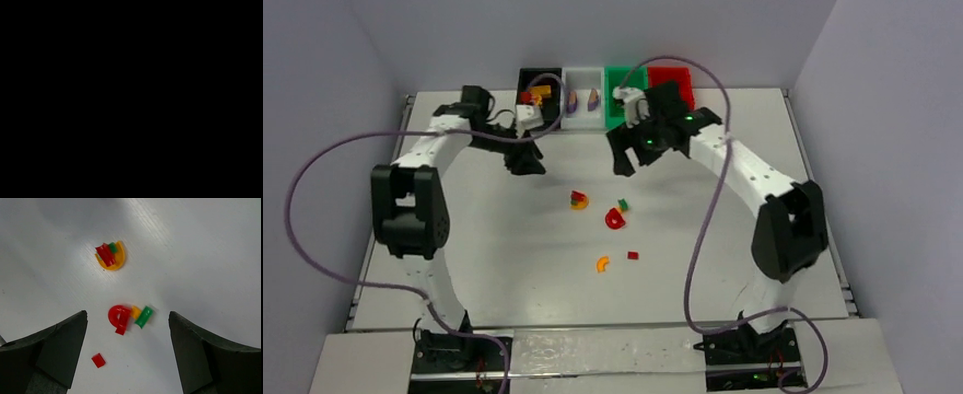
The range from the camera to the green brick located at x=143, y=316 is 26.4cm.
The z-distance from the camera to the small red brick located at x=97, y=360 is 31.5cm.
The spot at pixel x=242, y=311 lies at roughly 25.1cm from the camera.
